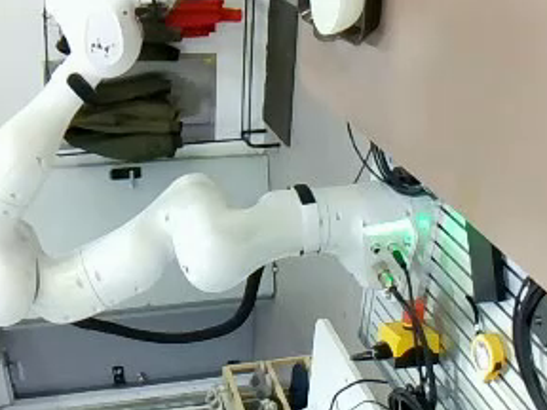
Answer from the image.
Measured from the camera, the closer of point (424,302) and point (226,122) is point (424,302).
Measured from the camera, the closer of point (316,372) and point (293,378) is point (316,372).
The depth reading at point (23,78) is 4.01 m.
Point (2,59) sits 3.93 m from the camera.
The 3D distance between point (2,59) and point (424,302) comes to 3.57 m.
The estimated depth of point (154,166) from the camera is 4.51 m.
